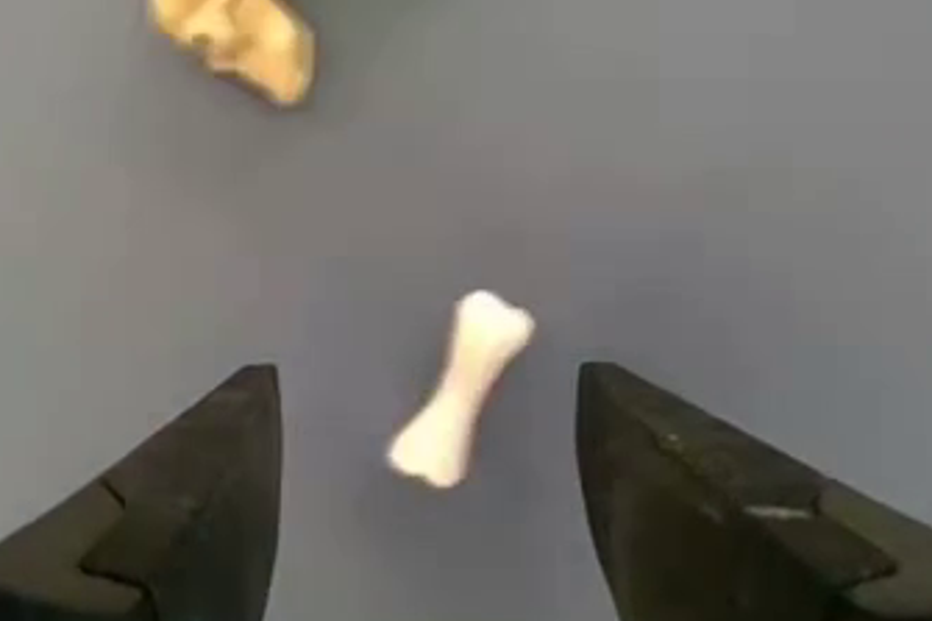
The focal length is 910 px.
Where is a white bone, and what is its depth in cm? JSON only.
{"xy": [457, 391], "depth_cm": 11.6}
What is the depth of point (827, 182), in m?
0.112
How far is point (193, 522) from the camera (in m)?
0.067
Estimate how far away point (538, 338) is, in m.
0.116
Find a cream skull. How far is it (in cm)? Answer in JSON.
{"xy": [229, 9], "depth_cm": 10.8}
